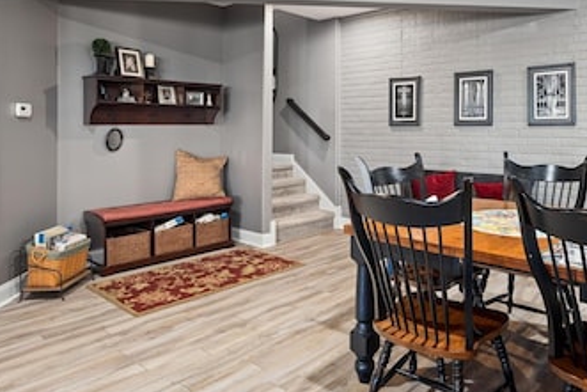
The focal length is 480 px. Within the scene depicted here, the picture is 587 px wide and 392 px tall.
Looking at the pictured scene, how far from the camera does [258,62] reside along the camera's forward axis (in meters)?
4.94

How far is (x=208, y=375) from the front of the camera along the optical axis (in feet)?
8.70

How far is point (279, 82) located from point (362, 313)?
462 centimetres

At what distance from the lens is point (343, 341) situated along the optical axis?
2.91 meters

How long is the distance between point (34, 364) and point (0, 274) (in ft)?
3.90

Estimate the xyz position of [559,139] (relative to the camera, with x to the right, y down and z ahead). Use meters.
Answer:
(2.41, -0.51, 4.02)

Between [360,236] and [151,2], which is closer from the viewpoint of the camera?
[360,236]

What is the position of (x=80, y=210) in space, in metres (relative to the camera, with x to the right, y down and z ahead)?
(-1.84, 0.08, 4.61)

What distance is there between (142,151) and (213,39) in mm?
1434

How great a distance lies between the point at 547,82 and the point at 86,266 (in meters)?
4.27

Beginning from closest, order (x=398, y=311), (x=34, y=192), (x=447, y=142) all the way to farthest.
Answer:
(x=398, y=311)
(x=34, y=192)
(x=447, y=142)

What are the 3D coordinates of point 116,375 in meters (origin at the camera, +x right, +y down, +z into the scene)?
(-0.86, 0.88, 2.72)

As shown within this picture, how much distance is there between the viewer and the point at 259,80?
4.94m

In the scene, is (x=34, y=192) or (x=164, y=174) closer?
(x=34, y=192)

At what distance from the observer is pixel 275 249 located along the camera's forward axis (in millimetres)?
5010

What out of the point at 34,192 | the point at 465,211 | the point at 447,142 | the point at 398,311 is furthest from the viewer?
the point at 447,142

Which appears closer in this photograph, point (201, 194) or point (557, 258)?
point (557, 258)

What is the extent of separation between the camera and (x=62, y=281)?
12.8 ft

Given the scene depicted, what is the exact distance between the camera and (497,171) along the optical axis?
14.7 feet

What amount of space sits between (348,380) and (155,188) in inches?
127

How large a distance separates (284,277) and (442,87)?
257cm

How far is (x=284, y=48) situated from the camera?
248 inches

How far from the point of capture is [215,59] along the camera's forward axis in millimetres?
5315
